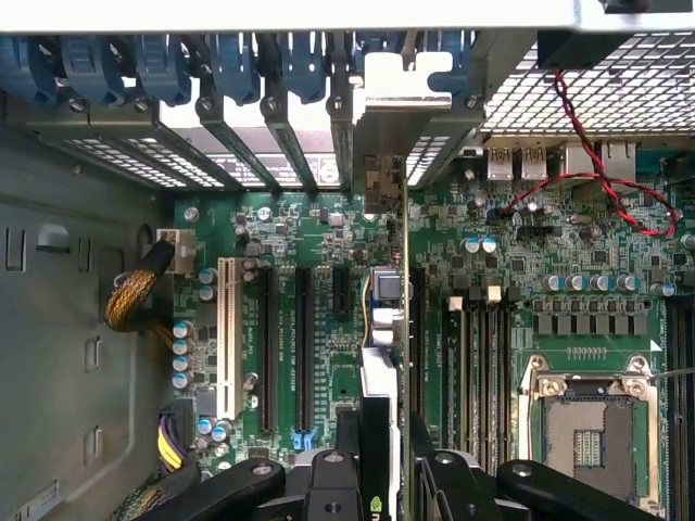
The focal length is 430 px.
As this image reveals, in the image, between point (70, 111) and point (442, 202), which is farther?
point (442, 202)

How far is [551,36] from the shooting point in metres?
0.104

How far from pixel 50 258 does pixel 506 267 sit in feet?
0.702

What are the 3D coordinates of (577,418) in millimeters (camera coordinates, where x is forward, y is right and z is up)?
(232, 127, -84)

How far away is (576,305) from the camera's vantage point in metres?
0.235

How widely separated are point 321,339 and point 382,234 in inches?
2.65

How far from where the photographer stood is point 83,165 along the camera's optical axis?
17.2 cm

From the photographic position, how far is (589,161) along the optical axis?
21.0 cm

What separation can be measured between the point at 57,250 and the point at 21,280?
0.020 meters

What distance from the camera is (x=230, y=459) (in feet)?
0.778

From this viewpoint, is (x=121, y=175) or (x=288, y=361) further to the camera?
(x=288, y=361)

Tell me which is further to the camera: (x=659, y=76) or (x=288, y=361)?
(x=288, y=361)

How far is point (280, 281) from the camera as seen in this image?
0.787 feet

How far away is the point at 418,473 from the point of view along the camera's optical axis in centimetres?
10.9

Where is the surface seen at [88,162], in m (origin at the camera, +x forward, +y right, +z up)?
(0.172, -0.105, 0.042)

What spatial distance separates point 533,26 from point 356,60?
0.052m

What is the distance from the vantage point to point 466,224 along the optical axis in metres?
0.239
